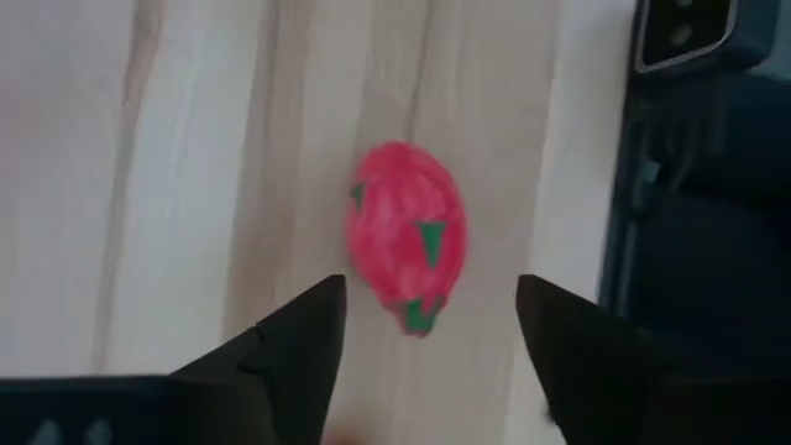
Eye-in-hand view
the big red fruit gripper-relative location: 0.7 centimetres to the left / 0.2 centimetres up / 3.5 centimetres forward
